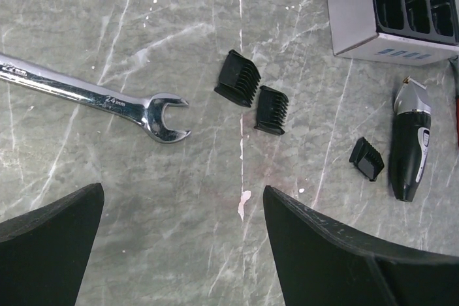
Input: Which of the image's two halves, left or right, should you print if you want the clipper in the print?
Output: right
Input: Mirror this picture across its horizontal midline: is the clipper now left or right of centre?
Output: right
